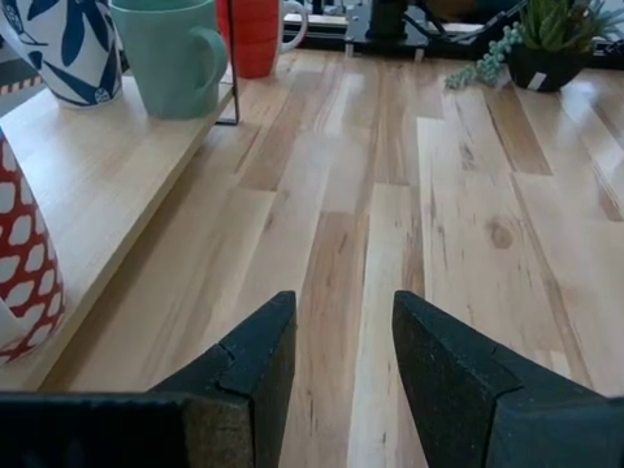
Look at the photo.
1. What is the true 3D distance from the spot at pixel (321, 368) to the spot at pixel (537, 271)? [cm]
I get 19cm.
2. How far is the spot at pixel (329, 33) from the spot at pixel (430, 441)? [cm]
I get 70cm.
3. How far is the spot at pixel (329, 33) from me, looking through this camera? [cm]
68cm, roughly.
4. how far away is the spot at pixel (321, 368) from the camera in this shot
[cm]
It's roughly 26cm from the lens.
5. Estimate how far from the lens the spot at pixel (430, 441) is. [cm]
The depth is 8cm.
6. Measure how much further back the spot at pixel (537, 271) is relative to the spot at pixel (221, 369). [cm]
Something like 25cm.
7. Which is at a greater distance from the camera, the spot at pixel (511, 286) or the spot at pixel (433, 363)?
My answer is the spot at pixel (511, 286).
